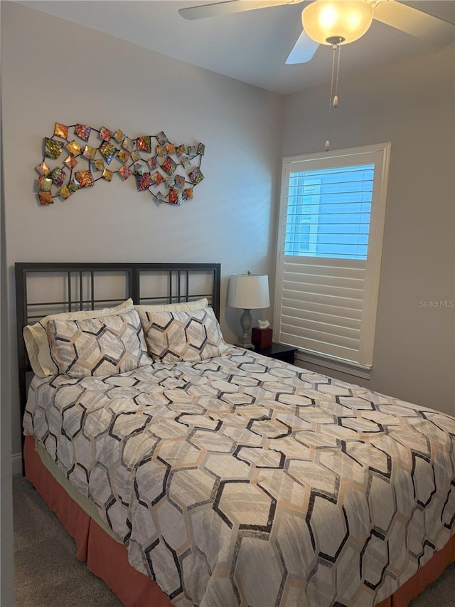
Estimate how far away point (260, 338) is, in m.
3.748
